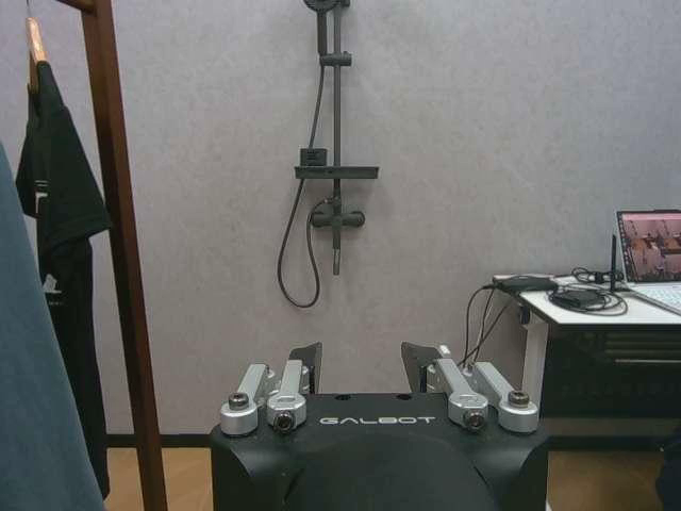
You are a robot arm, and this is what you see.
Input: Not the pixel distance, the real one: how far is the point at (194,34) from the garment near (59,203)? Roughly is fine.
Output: 110 centimeters
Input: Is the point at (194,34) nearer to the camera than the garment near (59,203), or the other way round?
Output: the garment near (59,203)
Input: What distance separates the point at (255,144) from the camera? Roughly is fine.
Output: 147 centimeters
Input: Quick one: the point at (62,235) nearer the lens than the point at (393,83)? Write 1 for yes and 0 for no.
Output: 1
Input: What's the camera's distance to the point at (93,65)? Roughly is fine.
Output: 74 centimeters
